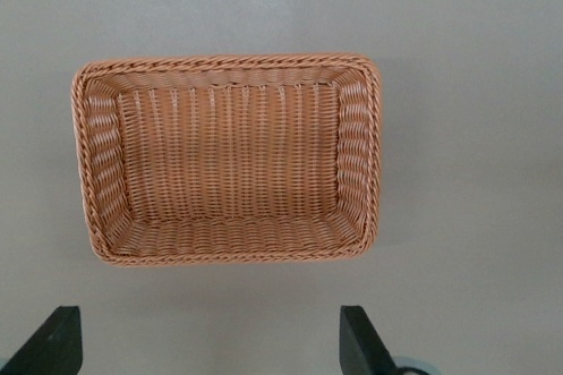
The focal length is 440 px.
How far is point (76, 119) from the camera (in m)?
0.484
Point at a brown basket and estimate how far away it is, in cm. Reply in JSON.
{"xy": [219, 159], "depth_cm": 55.6}
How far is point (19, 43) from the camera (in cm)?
52.5
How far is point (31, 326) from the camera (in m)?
0.604
